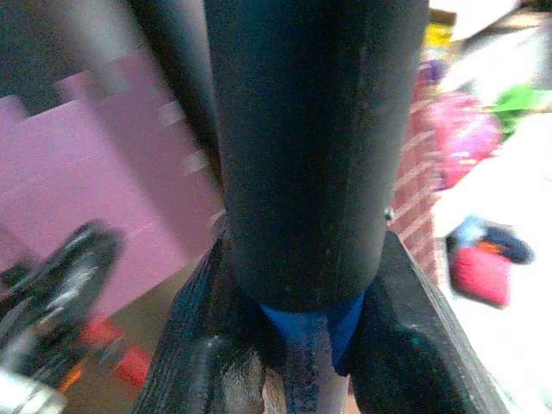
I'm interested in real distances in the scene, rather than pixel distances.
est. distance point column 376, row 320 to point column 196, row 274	35 millimeters
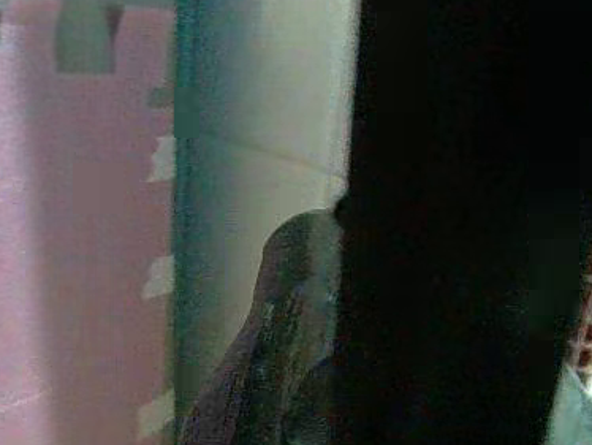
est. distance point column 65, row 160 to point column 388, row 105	451 millimeters
